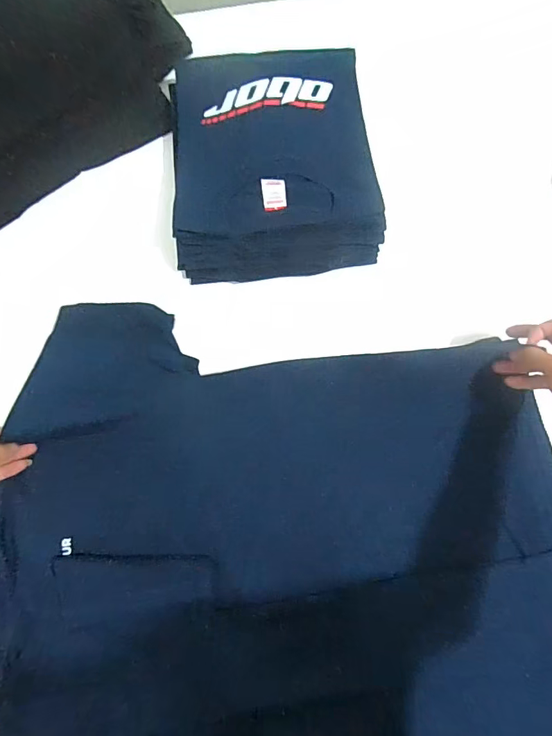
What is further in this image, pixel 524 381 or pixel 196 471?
pixel 196 471

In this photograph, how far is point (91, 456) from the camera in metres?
0.55

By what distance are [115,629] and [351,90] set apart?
819 millimetres

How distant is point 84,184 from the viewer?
68.3 cm

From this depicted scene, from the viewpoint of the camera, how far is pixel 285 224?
23.39 inches

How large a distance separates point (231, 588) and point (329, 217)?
0.53 m

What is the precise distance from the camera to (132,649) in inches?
20.98

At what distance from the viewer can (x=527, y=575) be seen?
1.700ft

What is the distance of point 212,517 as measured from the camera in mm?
598

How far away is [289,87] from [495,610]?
758mm

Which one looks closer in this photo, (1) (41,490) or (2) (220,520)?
(1) (41,490)

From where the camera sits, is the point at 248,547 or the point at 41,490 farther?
the point at 248,547

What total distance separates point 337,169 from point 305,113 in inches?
4.06

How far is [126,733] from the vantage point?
0.50 m

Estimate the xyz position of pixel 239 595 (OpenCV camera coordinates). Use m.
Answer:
(-0.051, 0.311, 0.582)

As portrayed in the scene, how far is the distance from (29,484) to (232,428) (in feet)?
0.86

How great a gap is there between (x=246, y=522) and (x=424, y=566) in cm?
24.7

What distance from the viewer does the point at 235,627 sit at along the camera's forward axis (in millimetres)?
568

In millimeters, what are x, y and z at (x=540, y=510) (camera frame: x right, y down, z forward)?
(335, 181, 537)

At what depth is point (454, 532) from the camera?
56.0cm

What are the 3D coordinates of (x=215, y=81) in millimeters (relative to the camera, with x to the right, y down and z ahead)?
(-91, -428, 635)
